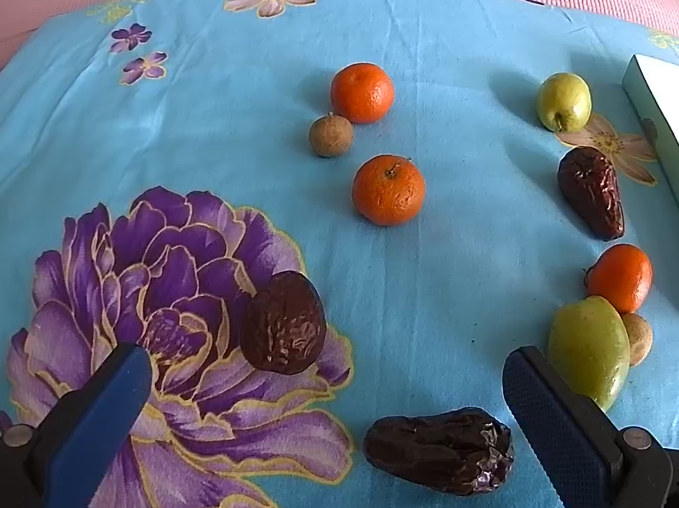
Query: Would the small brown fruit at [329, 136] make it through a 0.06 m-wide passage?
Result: yes
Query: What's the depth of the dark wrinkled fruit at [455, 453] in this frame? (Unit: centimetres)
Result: 12.4 cm
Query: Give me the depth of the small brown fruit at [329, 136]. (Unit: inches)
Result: 9.1 in
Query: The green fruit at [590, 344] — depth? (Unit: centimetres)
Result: 14.3 cm
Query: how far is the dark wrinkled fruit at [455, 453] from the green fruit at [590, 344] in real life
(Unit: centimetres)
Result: 7.3 cm
